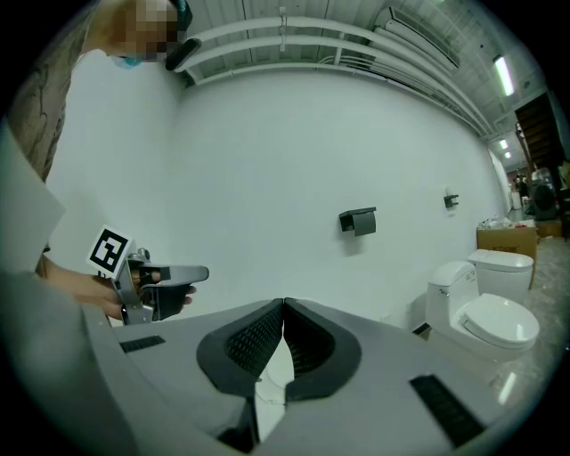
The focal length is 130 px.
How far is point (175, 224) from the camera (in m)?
0.69
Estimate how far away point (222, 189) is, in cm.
71.1
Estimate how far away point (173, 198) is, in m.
0.70
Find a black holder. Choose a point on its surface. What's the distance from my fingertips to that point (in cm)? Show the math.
Where the fingertips would meet: at (277, 292), depth ≈ 10.7 cm
Black holder: at (358, 221), depth ≈ 60.9 cm
Forward = object depth − fingertip depth = 60.9 − 10.7 = 50.2 cm
Right of the fingertips ≈ 36.4 cm
Down from the fingertips ≈ -9.1 cm
Total distance = √(forward² + right² + down²) = √(50.2² + 36.4² + (-9.1)²) = 62.7 cm
